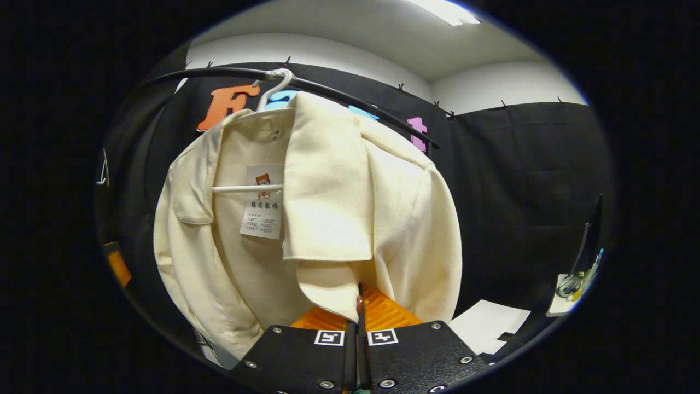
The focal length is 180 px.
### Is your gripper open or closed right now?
My gripper looks closed, with its jaws together near the edge of the fabric.

### which one closer to camera, the spot at (243, 256) or the jacket at (339, 208)? Tell me briefly.
Should be the jacket at (339, 208).

### Say the depth of the spot at (234, 103). Tell me briefly.
About 23.2 in from the camera.

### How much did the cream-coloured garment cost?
I can't tell what the garment cost from this photo.

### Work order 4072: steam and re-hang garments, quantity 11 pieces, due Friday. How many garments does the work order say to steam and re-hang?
11 pieces

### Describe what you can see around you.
A cream-coloured jacket hangs on a white hanger from a dark rod in front of me, with a printed label showing inside its collar. Black curtains cover the walls behind it, with some large colourful letters on them. My gripper is at the bottom of the view, with two black-and-white square markers on it.

### Report the depth value at the point at (359, 303). Tell me briefly.
Estimated at 3.9 in.

### Compare the depth of the spot at (349, 191) and the spot at (257, 131). Which is farther? Tell me briefly.
Farther: the spot at (257, 131)

